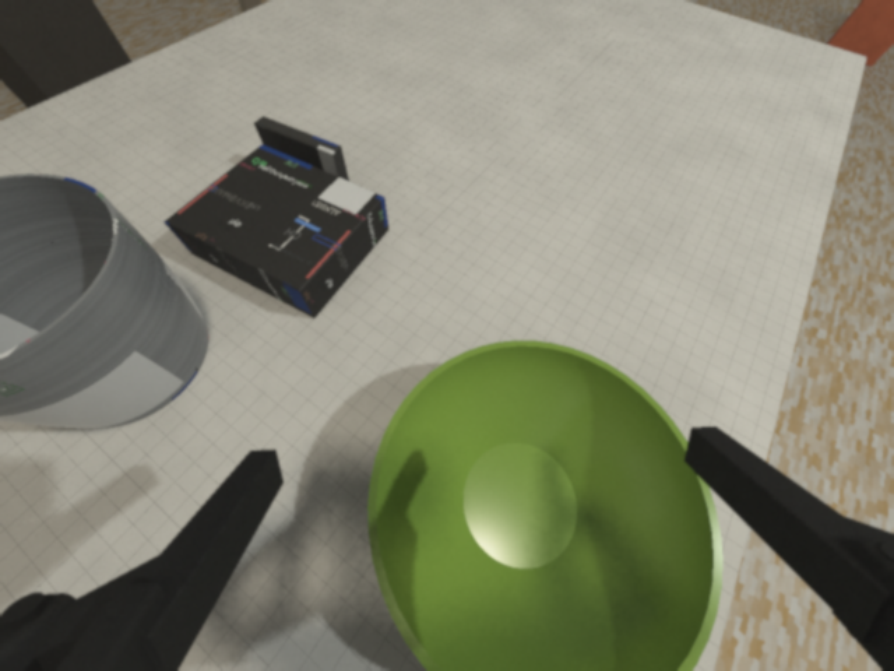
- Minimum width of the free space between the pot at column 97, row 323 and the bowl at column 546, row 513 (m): 0.116
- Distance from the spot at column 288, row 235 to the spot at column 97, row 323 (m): 0.105
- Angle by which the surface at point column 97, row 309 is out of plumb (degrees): 1
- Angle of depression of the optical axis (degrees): 62
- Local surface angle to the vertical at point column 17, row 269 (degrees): 5
